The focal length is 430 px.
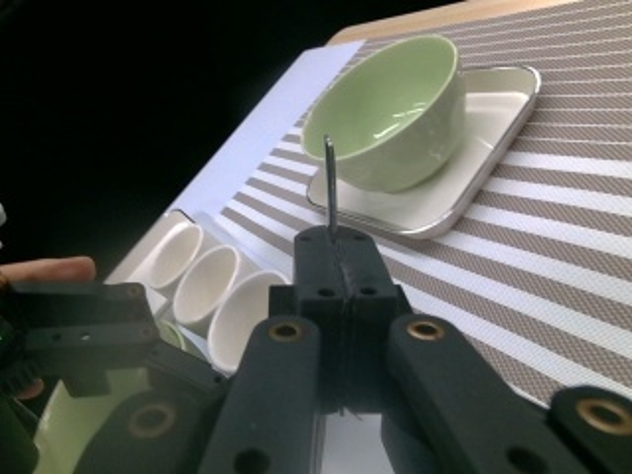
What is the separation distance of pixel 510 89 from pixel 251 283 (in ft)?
0.761

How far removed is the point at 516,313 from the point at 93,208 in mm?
1233

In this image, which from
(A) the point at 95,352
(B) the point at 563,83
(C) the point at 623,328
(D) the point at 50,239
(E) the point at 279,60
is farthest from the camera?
(E) the point at 279,60

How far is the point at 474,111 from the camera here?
1.082 ft

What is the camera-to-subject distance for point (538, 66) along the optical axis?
12.74 inches

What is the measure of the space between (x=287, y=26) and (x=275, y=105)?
0.950m

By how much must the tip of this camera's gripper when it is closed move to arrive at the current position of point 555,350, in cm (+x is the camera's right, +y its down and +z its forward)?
(10.7, 4.6, 8.9)

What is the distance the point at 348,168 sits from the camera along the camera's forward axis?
11.14 inches

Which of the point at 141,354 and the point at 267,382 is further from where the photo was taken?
the point at 141,354

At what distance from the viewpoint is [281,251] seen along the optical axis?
1.228 feet

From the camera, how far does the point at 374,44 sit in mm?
516

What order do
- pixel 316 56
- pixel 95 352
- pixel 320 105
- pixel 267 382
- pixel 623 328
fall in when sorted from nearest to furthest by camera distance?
1. pixel 267 382
2. pixel 95 352
3. pixel 623 328
4. pixel 320 105
5. pixel 316 56

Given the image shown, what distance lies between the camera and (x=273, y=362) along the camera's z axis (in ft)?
0.211

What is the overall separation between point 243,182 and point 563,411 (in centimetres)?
46.9

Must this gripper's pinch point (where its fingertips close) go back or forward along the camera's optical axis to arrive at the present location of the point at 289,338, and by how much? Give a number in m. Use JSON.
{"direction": "back", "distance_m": 0.042}

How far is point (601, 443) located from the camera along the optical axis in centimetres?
5.1

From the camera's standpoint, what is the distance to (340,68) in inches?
20.95

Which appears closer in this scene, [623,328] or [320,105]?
[623,328]

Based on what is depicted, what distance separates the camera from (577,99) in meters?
0.283

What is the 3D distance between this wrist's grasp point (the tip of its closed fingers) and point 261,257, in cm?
27.9

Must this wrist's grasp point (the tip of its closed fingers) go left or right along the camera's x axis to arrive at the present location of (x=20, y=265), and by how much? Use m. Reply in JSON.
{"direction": "left", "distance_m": 0.130}

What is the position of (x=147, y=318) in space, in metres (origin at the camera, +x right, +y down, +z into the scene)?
(-0.072, 0.035, 0.179)

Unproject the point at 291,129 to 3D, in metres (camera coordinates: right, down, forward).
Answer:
(-0.030, -0.128, 0.509)

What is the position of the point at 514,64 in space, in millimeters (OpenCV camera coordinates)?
(154, -135, 341)

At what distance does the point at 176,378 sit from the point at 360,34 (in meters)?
0.527

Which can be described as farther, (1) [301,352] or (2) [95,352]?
(2) [95,352]

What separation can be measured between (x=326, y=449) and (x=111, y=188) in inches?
46.28
